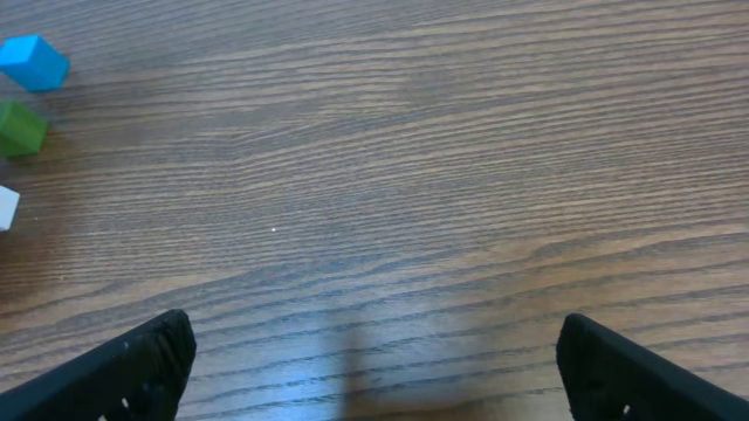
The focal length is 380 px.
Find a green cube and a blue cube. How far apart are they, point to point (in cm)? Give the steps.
Green cube: pixel (19, 126), depth ≈ 25.1 cm
Blue cube: pixel (34, 62), depth ≈ 27.5 cm
Difference across the image ≈ 5.3 cm
Depth difference = 27.5 − 25.1 = 2.4 cm
Distance = √(difference across the image² + depth difference²) = √(5.3² + 2.4²) = 5.8 cm
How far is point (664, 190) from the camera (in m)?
0.19
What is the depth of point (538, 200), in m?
0.20
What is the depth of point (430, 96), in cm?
23.7
